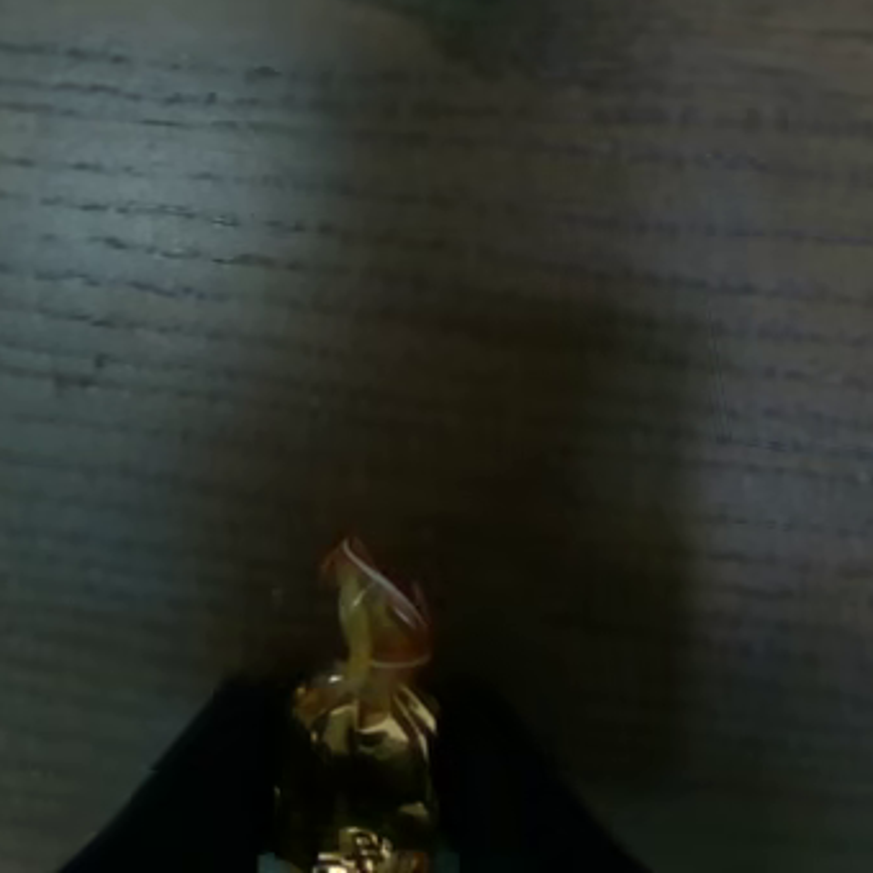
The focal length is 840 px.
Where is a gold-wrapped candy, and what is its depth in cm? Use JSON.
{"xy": [358, 786], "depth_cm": 7.1}
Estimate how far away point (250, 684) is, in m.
0.096
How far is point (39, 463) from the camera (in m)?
0.093
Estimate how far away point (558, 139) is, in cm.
8.3
